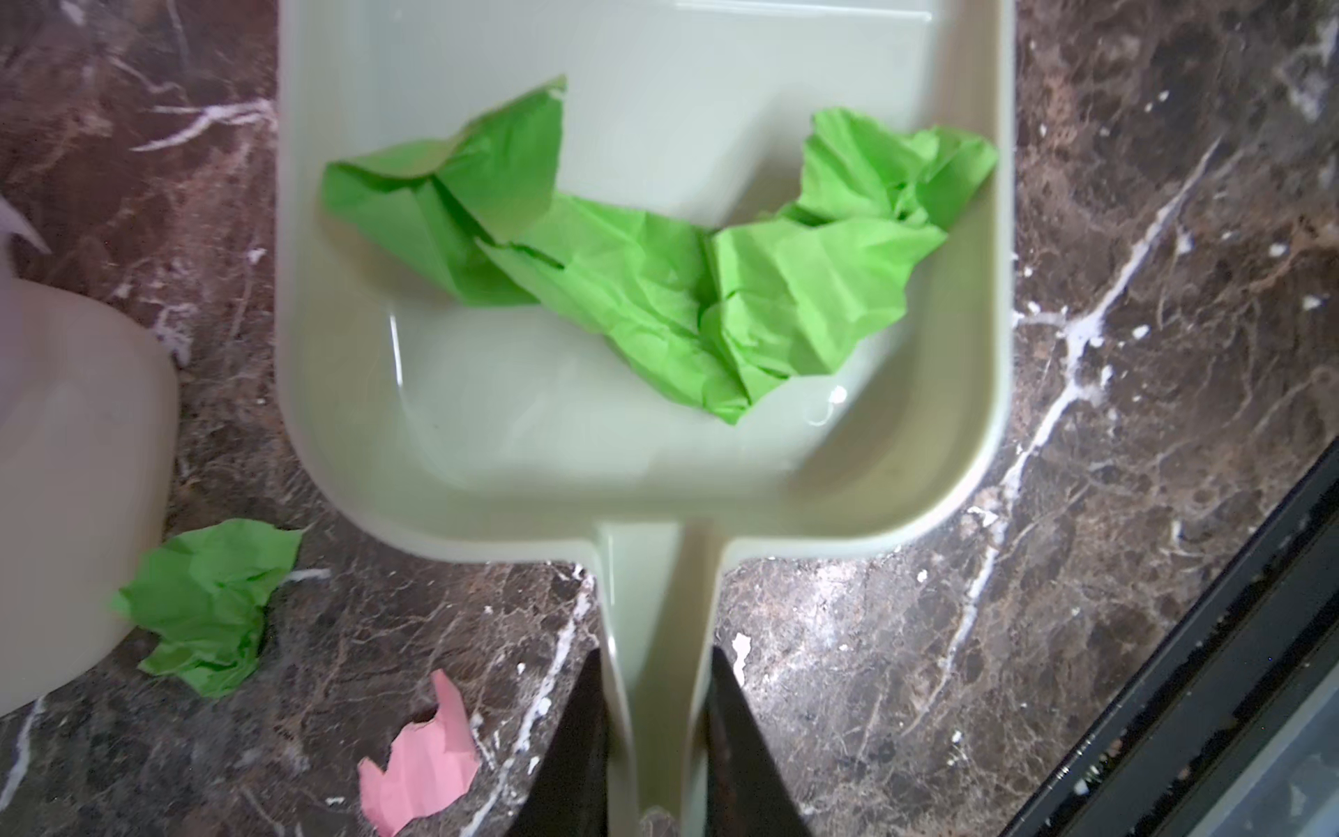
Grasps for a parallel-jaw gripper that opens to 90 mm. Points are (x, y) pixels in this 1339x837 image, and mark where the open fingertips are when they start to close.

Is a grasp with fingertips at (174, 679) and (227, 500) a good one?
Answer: Yes

